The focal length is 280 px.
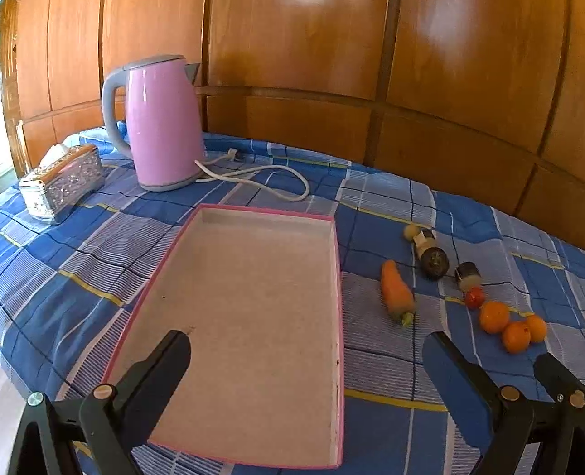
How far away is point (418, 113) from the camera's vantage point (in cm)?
47.6

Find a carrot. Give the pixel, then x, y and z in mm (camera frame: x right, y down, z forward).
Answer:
[395,291], at (113, 59, 287)

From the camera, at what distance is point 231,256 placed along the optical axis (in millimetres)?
337

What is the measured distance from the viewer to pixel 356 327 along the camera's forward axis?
0.878ft

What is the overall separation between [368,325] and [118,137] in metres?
0.539

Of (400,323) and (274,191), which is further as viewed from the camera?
(274,191)

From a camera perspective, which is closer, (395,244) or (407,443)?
(407,443)

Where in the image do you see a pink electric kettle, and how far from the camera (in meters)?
(162, 125), 0.411 meters

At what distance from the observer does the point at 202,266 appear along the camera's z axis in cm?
31.8

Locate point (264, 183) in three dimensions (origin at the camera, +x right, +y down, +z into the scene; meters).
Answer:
(-0.052, -0.099, 0.503)

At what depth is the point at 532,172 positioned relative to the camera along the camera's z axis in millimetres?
443

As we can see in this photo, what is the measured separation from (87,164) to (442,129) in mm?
723

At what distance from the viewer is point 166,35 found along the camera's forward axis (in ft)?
1.605

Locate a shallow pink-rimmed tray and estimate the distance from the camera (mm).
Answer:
[335,297], 267 mm

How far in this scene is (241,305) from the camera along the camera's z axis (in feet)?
0.913

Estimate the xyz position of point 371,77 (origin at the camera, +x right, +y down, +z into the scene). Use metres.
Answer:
(0.149, -0.312, 0.459)

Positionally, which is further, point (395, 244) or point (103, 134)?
point (103, 134)

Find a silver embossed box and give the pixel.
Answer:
(62,183)

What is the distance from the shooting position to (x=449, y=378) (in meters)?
0.076

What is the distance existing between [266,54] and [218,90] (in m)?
0.141

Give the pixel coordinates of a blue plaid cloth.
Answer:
[58,279]

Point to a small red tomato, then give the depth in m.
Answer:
(475, 297), 0.291 m

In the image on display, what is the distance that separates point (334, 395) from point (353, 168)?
0.474m
